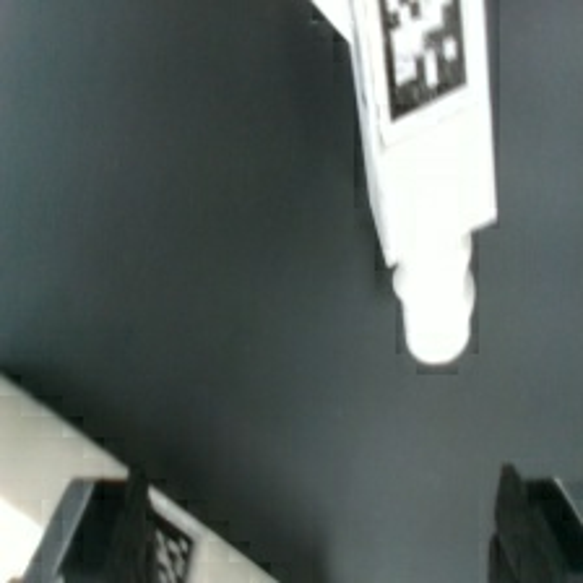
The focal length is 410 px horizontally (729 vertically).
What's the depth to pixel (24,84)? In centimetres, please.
I'd estimate 13.6 centimetres.
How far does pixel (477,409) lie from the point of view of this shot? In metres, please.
0.165 metres.
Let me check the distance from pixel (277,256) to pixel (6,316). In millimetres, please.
Somewhere around 103 millimetres.
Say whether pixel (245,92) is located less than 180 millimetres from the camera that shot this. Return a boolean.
true
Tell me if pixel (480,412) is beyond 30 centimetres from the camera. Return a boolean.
false
